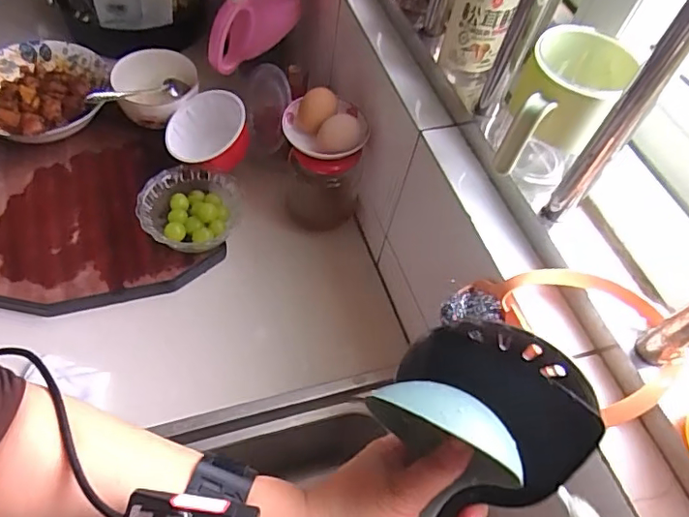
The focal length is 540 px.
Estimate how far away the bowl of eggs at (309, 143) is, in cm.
64.7
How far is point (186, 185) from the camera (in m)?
0.67
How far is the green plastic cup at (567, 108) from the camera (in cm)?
42.1
